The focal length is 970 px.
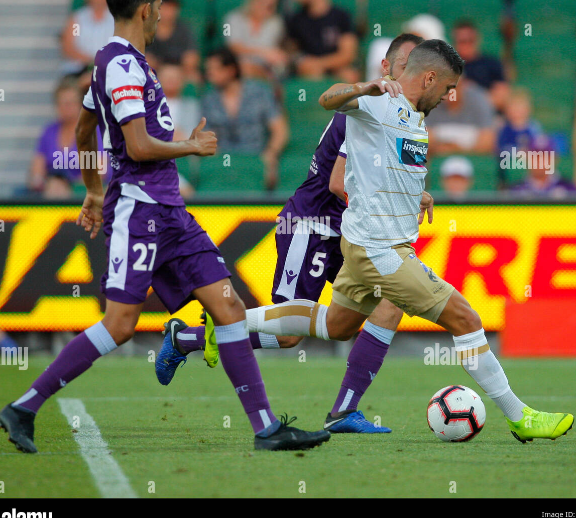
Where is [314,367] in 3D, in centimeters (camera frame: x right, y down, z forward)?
(25, 103, 919)

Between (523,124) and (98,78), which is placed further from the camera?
(523,124)

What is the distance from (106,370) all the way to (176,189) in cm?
440

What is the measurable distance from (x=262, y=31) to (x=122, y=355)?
5.20m

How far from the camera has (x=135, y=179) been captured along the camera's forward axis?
4.71 meters

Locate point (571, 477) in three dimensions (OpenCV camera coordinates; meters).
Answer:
(1.23, 0.95, 4.19)

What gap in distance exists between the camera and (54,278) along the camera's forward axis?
9452 mm

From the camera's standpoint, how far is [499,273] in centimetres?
956

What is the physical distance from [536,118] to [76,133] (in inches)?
351

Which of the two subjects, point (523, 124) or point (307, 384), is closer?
point (307, 384)

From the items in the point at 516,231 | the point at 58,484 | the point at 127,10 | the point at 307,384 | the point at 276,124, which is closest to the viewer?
the point at 58,484

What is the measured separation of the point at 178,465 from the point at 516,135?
8225mm

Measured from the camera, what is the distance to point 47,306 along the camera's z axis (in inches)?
373

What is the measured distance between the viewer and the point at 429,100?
16.9 ft

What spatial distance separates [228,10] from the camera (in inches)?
522

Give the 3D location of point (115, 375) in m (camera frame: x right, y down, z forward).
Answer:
(-1.52, 1.02, 8.56)

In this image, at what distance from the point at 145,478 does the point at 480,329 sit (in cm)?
199

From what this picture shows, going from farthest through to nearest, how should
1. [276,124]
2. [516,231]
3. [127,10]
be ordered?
[276,124] > [516,231] > [127,10]

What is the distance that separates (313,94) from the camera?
12.2m

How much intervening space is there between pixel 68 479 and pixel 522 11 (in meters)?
11.1

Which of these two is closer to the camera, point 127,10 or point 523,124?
point 127,10

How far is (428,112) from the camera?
5352 millimetres

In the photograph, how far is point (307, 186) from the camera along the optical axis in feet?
20.3
